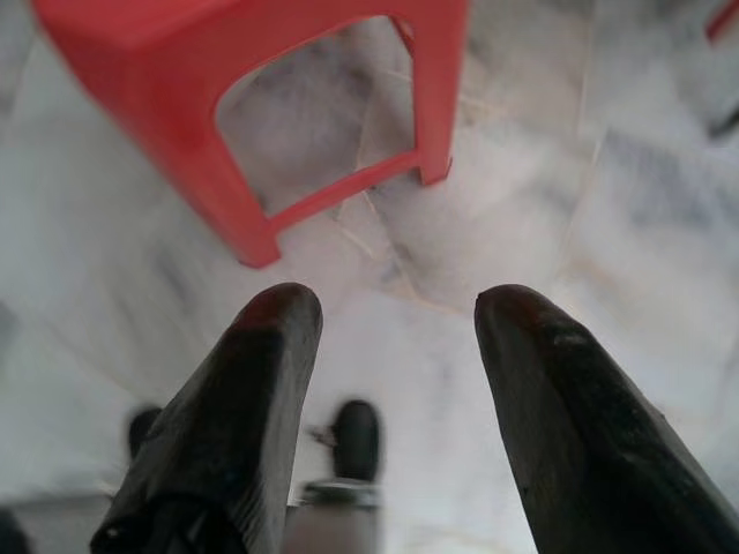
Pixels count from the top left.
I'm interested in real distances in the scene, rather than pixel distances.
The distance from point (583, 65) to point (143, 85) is 68.6 cm.
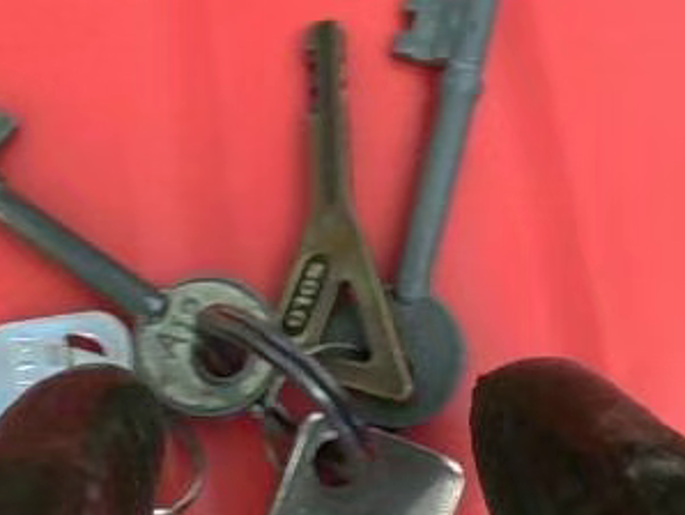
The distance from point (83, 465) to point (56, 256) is 4.5 cm.
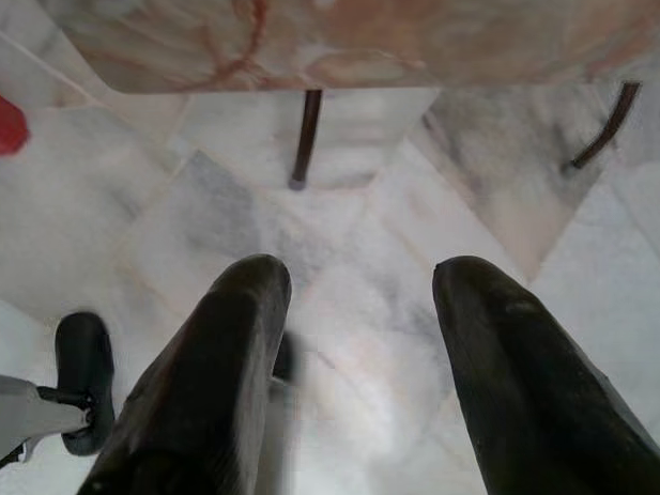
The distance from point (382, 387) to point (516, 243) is 32.9 cm.
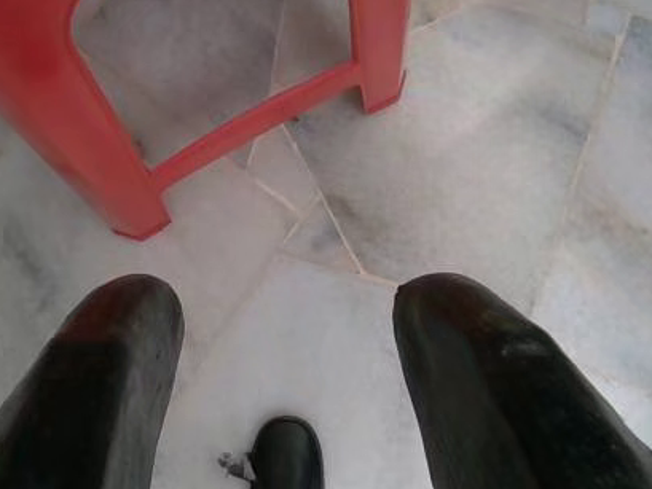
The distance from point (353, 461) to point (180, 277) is 25.5 cm.
